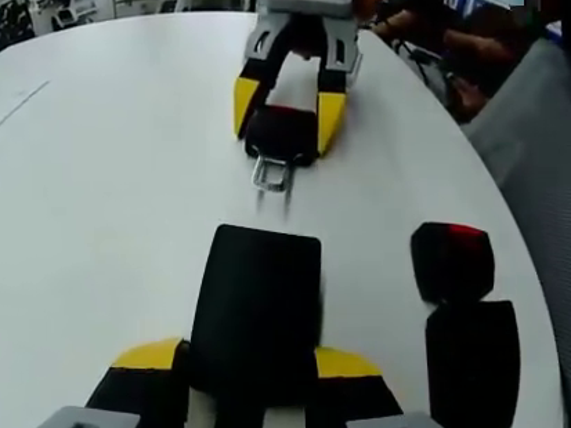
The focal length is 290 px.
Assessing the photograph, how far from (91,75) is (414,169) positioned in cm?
39.3

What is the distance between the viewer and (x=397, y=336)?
0.146 m

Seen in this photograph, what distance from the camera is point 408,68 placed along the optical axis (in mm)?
435

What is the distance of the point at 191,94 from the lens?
0.268 metres

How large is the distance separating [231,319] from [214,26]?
539 millimetres

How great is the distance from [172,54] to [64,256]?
0.325 metres

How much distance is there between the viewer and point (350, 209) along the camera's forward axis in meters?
0.199

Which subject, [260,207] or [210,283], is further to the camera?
[260,207]

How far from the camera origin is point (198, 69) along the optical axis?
1.018 ft

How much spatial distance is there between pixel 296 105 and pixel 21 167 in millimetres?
267

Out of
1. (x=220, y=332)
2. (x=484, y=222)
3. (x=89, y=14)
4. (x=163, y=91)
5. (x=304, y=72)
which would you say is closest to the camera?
(x=220, y=332)

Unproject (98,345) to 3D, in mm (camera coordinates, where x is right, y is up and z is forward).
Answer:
(-90, -68, 113)

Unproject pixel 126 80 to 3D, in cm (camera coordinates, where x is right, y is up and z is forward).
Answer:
(-18.1, 15.7, 27.9)

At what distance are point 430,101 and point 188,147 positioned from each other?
33.4 cm

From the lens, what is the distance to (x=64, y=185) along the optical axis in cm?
17.0

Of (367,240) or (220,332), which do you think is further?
(367,240)

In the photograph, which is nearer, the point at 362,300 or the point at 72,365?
the point at 72,365

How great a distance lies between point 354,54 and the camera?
8.55 inches

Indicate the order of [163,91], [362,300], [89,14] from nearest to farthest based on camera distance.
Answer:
[362,300]
[163,91]
[89,14]

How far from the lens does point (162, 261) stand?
0.151 metres

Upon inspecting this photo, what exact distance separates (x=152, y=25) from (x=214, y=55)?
0.874ft

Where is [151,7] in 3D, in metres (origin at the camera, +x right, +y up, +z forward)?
(-1.700, 2.828, 2.927)

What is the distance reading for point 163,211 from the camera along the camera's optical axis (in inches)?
6.77
